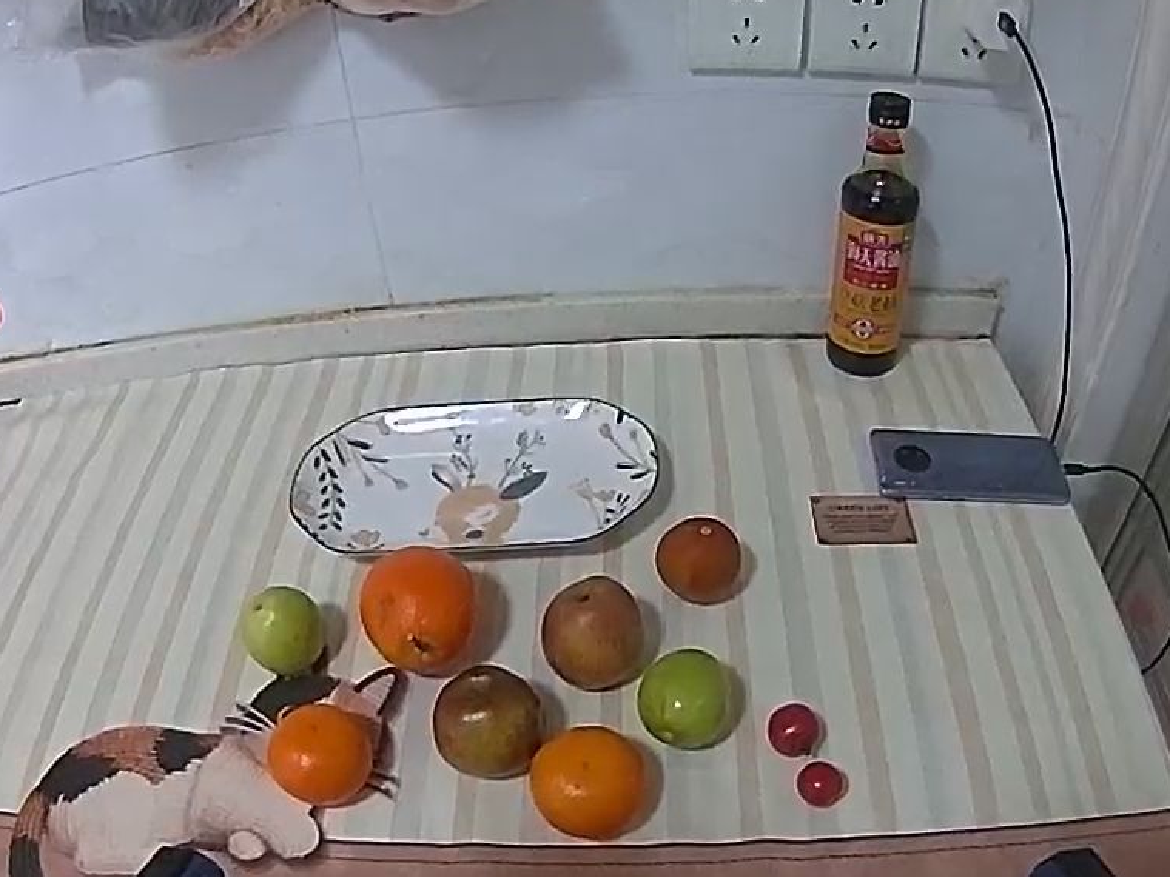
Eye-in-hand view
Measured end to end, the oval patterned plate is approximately twenty-eight centimetres.
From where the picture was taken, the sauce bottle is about sixty-eight centimetres away.
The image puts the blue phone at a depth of seventy-one centimetres.
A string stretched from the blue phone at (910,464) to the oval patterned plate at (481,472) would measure thirty-three centimetres.
